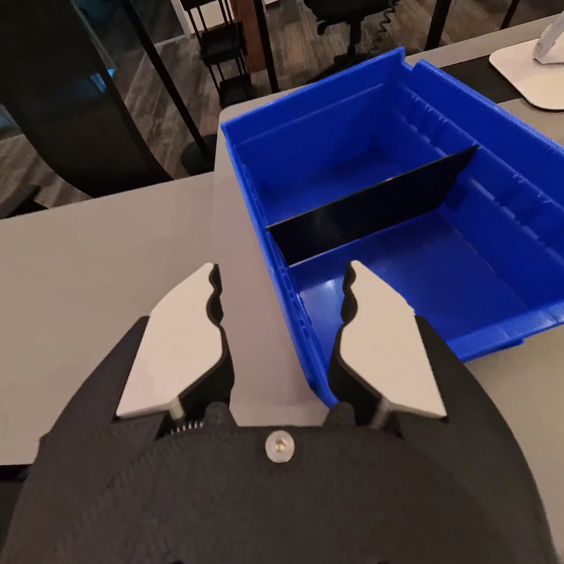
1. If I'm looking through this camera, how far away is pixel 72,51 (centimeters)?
57.2 centimeters
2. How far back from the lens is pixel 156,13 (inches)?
140.1 inches
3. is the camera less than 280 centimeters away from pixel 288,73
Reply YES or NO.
YES
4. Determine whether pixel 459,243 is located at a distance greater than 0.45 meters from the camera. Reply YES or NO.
NO
